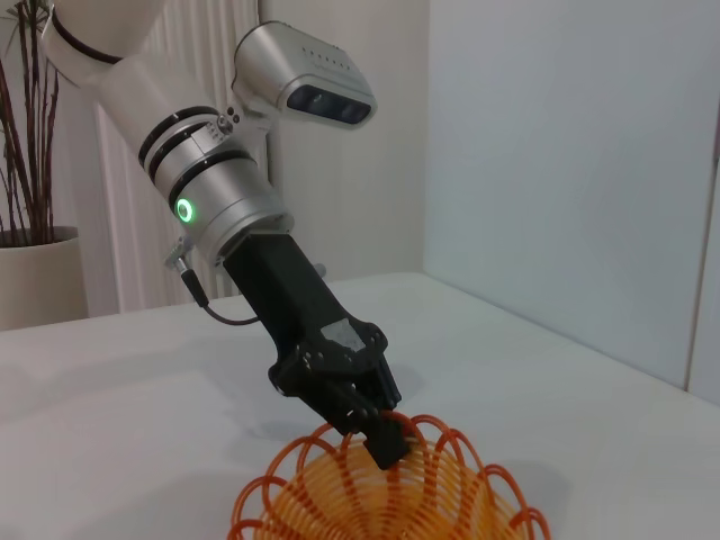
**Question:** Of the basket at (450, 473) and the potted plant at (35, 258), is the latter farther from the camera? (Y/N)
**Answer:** Y.

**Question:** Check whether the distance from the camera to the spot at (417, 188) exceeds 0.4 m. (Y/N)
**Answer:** Y.

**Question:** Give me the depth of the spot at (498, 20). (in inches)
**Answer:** 26.8 in.

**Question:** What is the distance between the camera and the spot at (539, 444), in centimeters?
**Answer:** 45.9 cm.

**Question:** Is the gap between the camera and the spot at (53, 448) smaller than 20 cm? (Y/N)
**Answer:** N.

